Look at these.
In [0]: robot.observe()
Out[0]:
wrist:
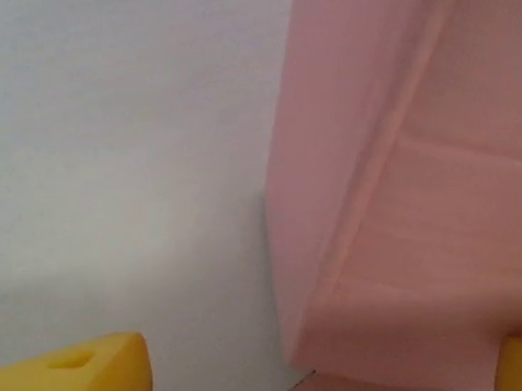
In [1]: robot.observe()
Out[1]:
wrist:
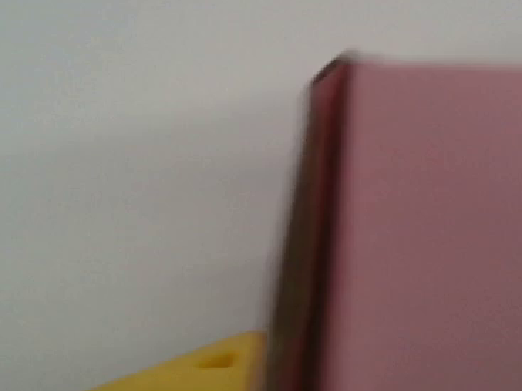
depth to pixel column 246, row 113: 18 centimeters
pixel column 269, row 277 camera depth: 15 centimeters
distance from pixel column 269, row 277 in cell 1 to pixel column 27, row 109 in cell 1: 11 centimeters
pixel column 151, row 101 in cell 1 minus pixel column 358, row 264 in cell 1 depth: 11 centimeters
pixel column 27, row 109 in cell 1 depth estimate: 20 centimeters
